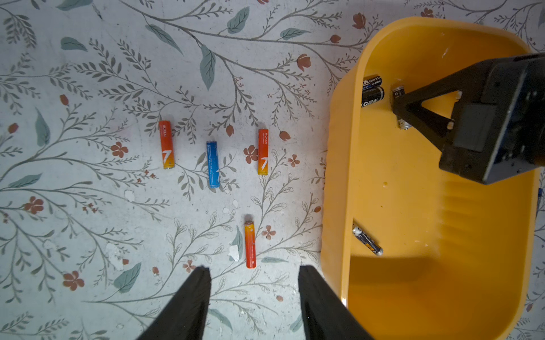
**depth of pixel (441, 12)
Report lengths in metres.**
0.209 m

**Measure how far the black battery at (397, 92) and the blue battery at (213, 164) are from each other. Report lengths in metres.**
0.205 m

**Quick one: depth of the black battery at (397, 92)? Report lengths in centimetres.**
20.2 cm

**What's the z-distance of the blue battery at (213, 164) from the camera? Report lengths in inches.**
7.3 in

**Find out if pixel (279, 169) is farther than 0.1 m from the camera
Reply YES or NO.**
YES

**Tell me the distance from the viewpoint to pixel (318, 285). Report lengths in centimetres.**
7.5 cm

